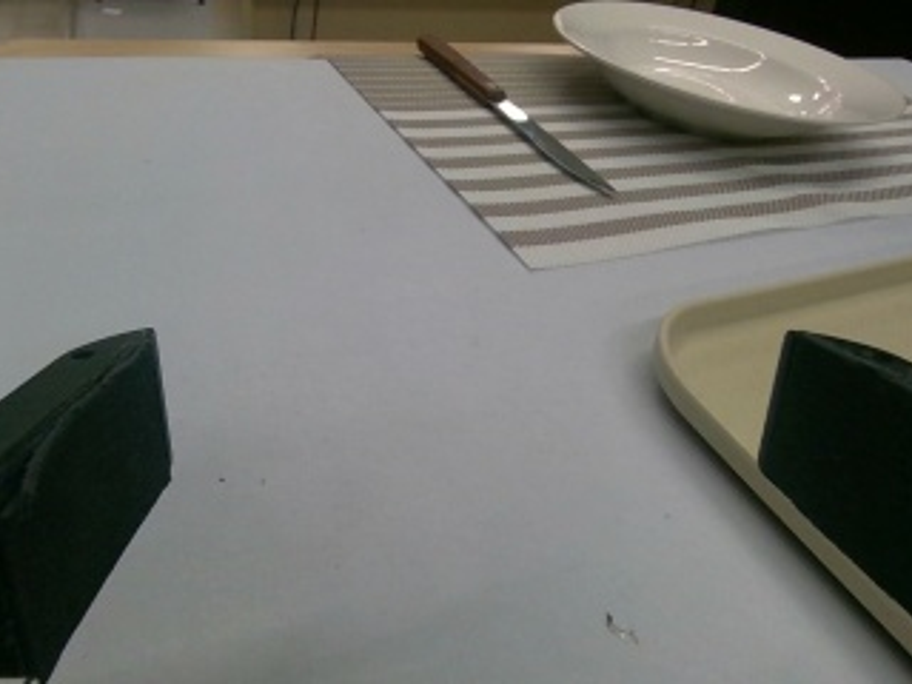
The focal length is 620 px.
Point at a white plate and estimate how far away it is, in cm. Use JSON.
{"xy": [725, 64], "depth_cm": 44.4}
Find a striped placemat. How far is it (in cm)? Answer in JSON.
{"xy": [711, 192], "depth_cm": 31.4}
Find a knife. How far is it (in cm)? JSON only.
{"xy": [514, 118], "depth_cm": 34.4}
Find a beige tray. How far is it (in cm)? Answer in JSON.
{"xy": [719, 360], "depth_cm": 20.6}
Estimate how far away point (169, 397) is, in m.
0.171
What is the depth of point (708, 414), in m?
0.170
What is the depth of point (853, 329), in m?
0.231
